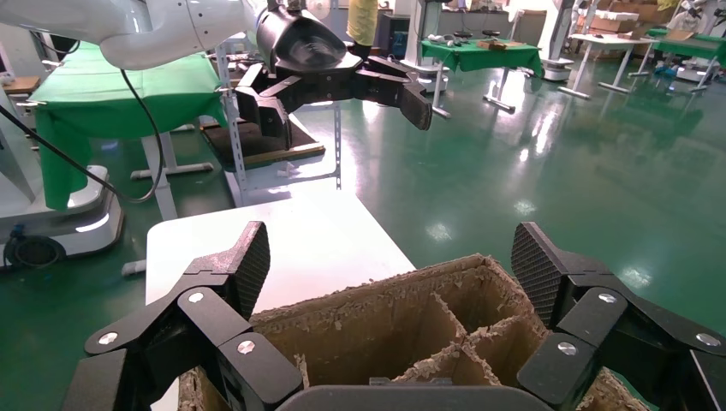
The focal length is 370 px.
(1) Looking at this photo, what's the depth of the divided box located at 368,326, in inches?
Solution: 19.2 in.
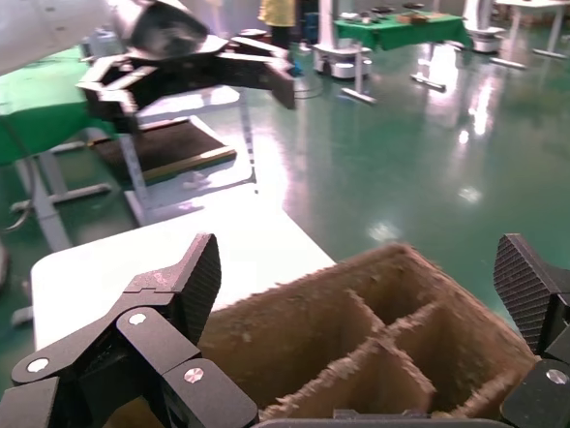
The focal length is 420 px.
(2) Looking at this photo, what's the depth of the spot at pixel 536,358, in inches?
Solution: 15.0 in.
